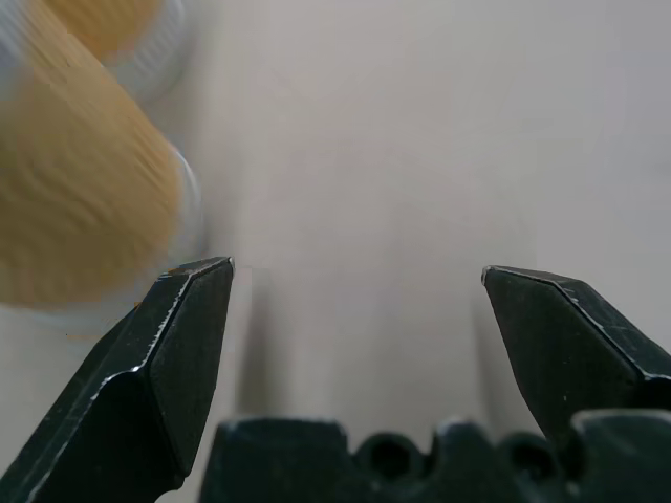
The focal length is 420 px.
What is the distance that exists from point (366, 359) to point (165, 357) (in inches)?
3.14

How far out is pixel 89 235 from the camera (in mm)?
93

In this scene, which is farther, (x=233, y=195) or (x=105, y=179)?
(x=233, y=195)

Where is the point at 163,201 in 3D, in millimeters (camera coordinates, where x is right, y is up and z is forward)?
(-45, 13, 112)

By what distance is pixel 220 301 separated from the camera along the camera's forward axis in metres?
0.094

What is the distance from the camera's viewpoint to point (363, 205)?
147 mm

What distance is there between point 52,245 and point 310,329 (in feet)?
0.244

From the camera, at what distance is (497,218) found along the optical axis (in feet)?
0.475

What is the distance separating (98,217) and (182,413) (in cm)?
5.1

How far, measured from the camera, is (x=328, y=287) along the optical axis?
0.137 meters

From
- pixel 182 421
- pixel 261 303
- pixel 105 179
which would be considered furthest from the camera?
pixel 261 303

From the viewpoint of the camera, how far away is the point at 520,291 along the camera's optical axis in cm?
8.6

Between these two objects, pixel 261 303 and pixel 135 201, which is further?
pixel 261 303

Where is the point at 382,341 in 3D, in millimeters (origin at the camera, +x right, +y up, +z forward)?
(16, -29, 132)

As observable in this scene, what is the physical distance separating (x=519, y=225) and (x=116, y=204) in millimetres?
125

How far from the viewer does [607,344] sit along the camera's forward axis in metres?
0.062

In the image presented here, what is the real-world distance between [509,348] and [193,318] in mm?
67

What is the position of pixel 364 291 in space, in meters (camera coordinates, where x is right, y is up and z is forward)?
(0.011, -0.013, 0.137)

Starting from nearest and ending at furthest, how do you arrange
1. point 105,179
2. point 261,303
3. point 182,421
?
point 182,421 < point 105,179 < point 261,303

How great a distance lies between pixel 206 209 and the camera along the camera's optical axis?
14.4cm

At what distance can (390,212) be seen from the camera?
0.146m

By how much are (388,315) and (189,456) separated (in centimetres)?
8.0
